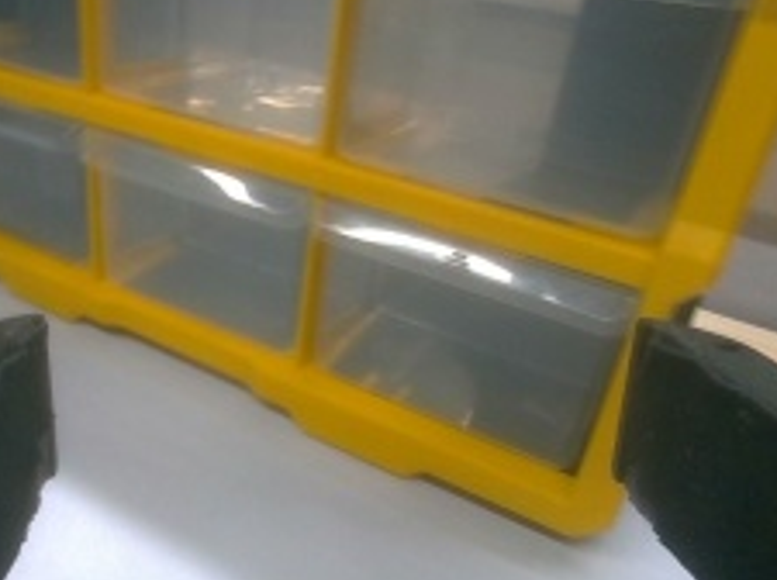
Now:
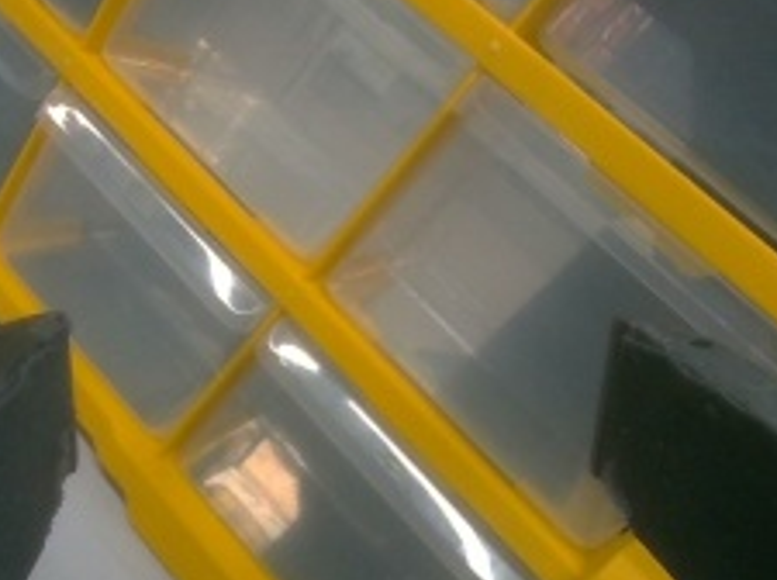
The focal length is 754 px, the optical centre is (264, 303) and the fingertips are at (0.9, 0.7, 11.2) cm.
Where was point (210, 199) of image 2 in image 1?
[217, 140]
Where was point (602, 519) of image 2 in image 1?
[660, 208]
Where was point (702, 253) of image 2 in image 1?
out of view
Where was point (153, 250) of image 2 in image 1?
[206, 206]
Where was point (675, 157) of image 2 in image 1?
out of view
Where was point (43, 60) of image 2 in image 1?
[65, 119]
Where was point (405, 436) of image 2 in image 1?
[459, 233]
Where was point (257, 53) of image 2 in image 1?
[238, 27]
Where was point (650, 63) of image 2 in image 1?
out of view
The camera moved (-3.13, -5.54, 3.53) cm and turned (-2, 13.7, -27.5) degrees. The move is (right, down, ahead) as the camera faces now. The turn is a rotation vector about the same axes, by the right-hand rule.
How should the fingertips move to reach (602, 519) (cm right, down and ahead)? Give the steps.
Match in image 1: (660, 208)
Lens distortion: small
Without the rotation = (660, 208) rotated by (2, -13.7, 27.5) degrees = (463, 328)
Parallax in y = 328 - 519 = -191 px
Pixels from centre = 328 - 303 = 25 px
Depth = (focal length * move down - pixels from centre * move ahead) / parallax = (754 * (-5.54) - 25 * 3.53) / (-191) = (-4177.16 - 88.25) / (-191) = -4265.41 / (-191) = 22.3 cm
Right of the camera = (x - centre x) * depth / focal length = (602 - 264) * 22.3 / 754 = 10.0 cm
Down from the camera = (y - centre y) * depth / focal length = (519 - 303) * 22.3 / 754 = 6.4 cm
Offset = (right, down, depth) - fingertips = (10.0, 6.4, 22.3) - (0.9, 0.7, 11.2) = (9.1, 5.7, 11.1) cm
If I closed now, would that point be between the fingertips? no
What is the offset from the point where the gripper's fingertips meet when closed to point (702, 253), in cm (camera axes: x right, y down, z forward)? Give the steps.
Match in image 1: out of view, so can't triangulate
Depth by eye: about 18.5 cm
Right of the camera: about 10.9 cm
Down from the camera: about -1.2 cm
Offset = (right, down, depth) - fingertips = (10.9, -1.2, 18.5) - (0.9, 0.7, 11.2) = (10.0, -1.9, 7.3) cm
If I closed now, would that point be between the fingertips? no
